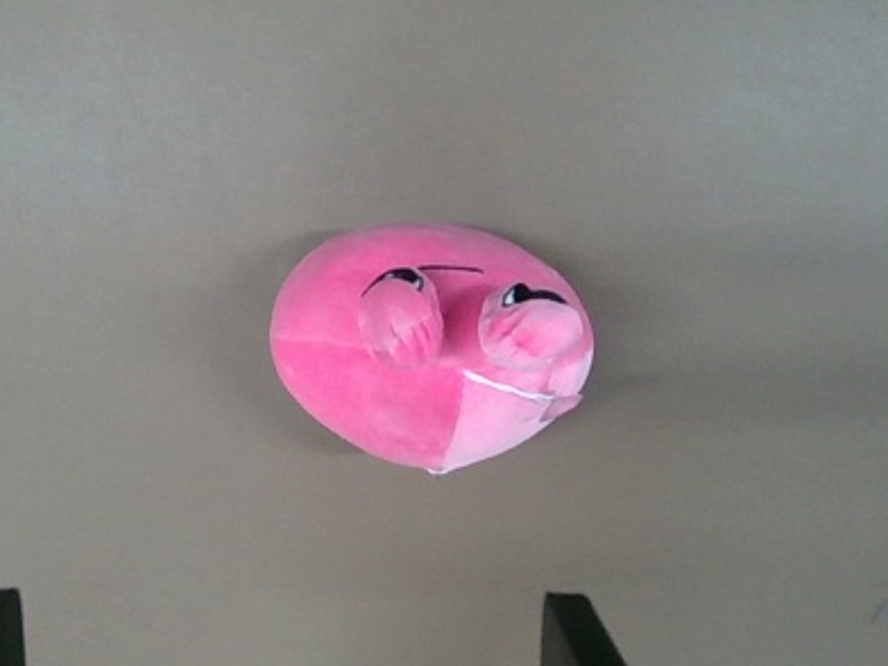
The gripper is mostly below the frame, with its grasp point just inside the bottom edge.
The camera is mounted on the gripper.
Lateral shift needed to align the end effector with the pale plush? In metres, please. Positive means left.
Answer: -0.056
What is the depth value of the pale plush? In metres, please.
Answer: 0.421
